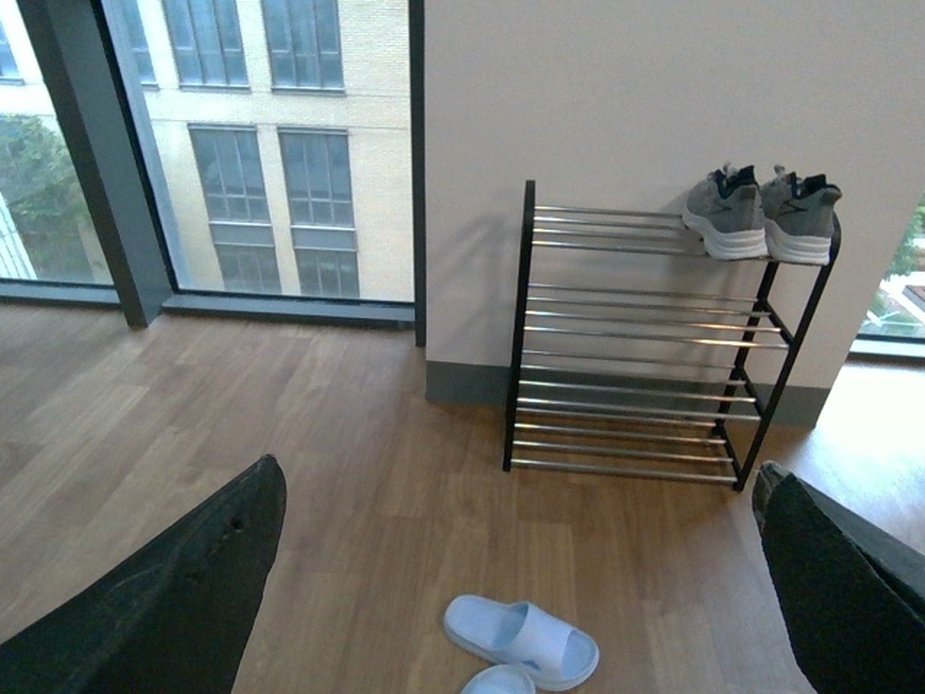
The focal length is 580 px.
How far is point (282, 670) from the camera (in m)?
0.78
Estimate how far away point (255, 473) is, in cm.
9.1
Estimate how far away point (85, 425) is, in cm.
122.3
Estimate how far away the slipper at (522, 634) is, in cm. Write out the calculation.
True size ≈ 8.1 cm
Opposite edges: (509, 662), (537, 607)
Apparent size = √((537 - 509)² + (662 - 607)²) = 62 px
Distance = focal length · true size / apparent size = 580 · 8.1 / 62 = 75.8 cm
